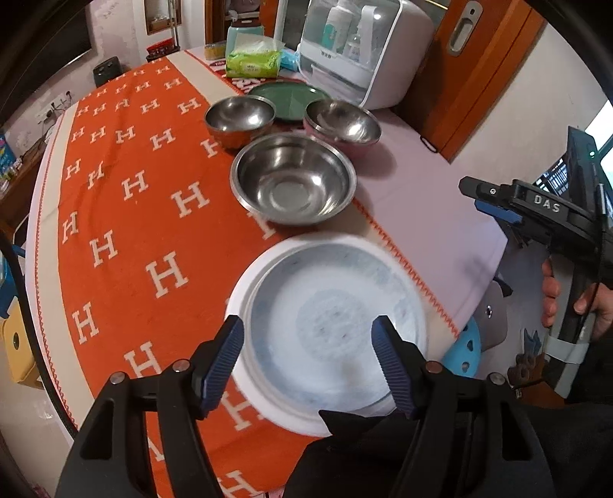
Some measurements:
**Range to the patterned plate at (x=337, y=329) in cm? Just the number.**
24.9

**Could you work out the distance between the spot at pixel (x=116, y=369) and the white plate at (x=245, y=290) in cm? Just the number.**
19.9

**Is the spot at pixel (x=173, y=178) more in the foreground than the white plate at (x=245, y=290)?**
no

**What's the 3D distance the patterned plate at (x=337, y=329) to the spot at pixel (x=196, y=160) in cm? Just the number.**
32.2

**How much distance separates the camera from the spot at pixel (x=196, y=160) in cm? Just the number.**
32.4

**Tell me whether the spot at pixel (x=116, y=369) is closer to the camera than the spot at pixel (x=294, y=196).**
yes

